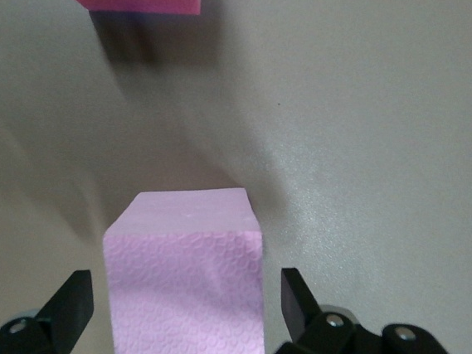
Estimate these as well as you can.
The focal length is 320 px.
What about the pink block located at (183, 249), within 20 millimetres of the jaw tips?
Nope
